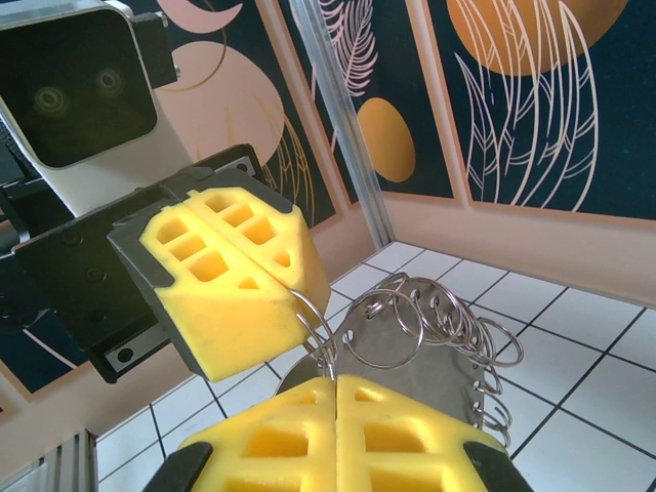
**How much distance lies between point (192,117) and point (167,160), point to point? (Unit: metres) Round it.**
0.63 metres.

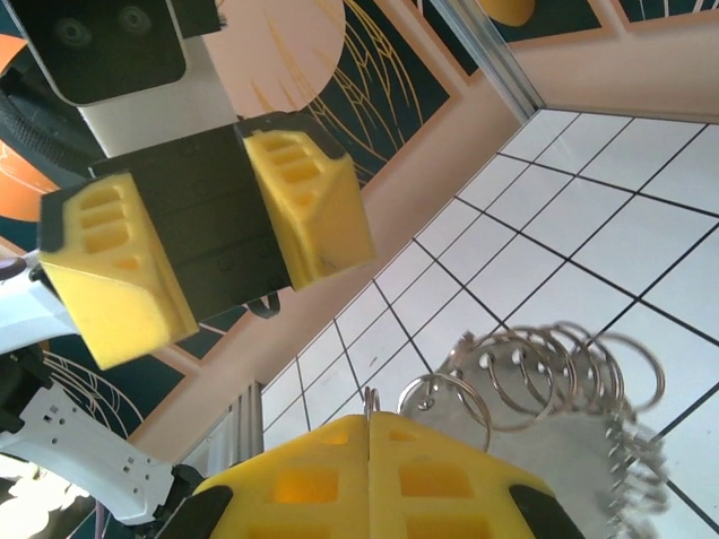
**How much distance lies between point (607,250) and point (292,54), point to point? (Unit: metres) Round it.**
0.53 metres.

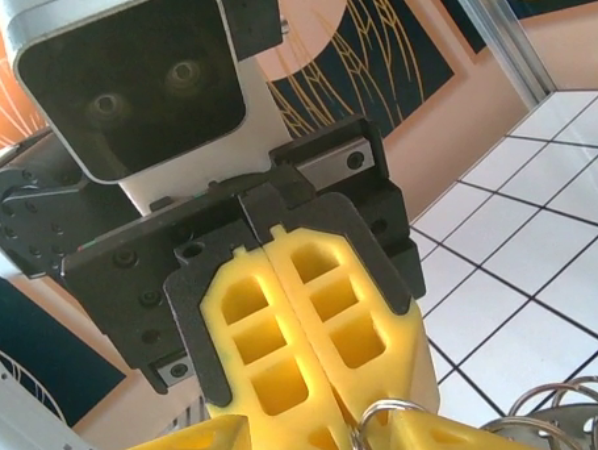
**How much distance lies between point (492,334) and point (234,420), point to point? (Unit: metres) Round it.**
0.47 metres.

